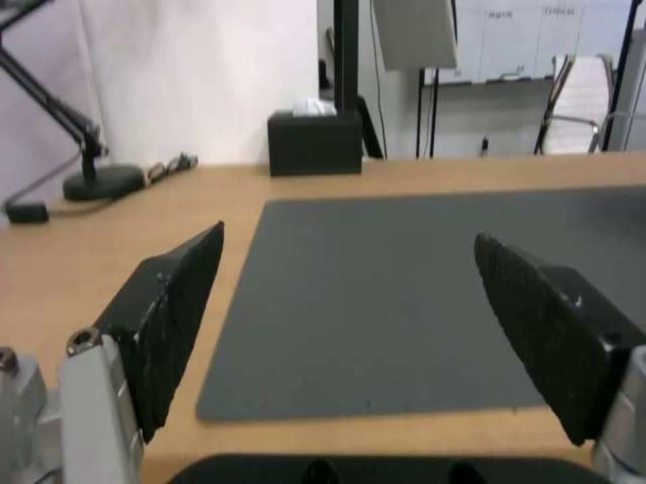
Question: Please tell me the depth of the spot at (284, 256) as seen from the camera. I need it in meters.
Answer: Around 0.412 meters

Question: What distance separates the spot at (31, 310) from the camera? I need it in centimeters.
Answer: Around 34.2 centimeters

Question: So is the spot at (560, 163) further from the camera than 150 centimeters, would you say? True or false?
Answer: False

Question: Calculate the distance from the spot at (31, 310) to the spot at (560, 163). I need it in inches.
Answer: Around 38.4 inches

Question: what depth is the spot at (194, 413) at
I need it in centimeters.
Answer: Around 23.6 centimeters

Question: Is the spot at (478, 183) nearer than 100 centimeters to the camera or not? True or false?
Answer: True

